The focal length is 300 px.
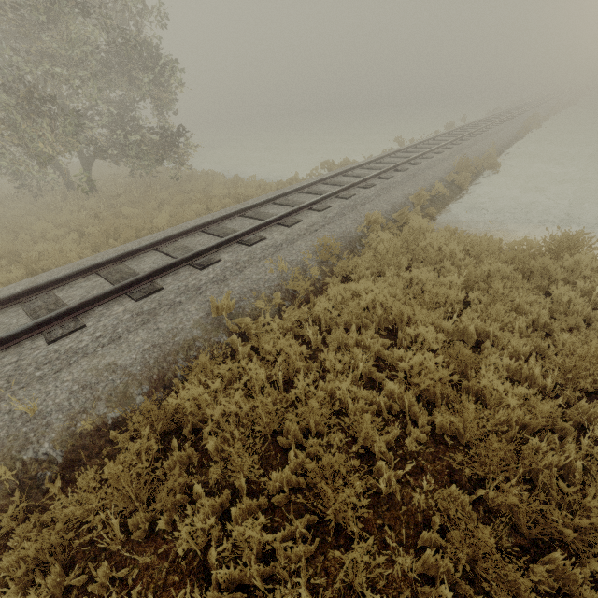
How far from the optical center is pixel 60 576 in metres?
2.72

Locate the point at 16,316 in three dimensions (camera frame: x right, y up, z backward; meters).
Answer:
(-5.10, -0.31, -5.40)

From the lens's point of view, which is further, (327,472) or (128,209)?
(128,209)

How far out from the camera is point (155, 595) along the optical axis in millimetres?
2643

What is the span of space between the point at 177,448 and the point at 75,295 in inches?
159

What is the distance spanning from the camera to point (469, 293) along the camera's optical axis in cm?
543

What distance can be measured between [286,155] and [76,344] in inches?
950

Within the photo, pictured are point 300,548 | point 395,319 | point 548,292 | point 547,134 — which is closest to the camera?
point 300,548

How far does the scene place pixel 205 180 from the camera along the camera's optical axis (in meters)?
14.9

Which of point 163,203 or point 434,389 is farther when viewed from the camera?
point 163,203

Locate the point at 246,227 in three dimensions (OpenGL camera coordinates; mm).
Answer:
(-1464, 1982, -8289)

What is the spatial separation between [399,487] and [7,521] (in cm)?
397

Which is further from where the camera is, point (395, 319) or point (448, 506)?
point (395, 319)

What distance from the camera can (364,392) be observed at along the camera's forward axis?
12.6 ft

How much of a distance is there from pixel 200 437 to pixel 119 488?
0.96 m

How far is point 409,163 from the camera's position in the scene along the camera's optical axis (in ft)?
43.6

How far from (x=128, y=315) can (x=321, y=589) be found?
4.65m

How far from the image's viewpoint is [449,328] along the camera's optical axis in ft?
16.0

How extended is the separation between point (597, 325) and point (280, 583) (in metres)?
5.36

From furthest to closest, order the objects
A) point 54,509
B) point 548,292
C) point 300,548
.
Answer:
1. point 548,292
2. point 54,509
3. point 300,548

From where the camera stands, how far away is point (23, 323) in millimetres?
5172

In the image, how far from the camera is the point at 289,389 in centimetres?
441
